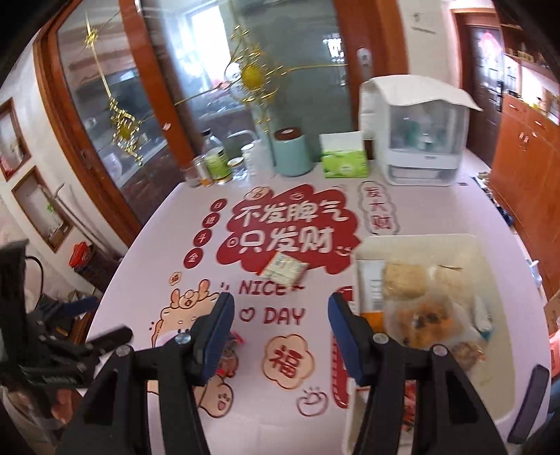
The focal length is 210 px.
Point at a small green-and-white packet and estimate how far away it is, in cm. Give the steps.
Position in the image: (285, 268)
Endpoints: (268, 263), (301, 278)
Span in pixels = √((301 − 268)² + (278 − 263)²) = 36 px
True span ≈ 7.1 cm
Depth = focal length × true span ÷ span in pixels = 210 × 7.1 ÷ 36 = 41.4 cm
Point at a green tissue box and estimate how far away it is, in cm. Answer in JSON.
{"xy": [345, 161], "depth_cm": 54.9}
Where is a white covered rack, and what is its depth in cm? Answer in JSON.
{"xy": [420, 140], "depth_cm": 40.9}
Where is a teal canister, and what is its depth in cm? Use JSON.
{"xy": [292, 151], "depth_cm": 57.9}
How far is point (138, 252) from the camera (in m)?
0.56
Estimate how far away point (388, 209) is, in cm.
46.6
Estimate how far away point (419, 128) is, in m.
0.39
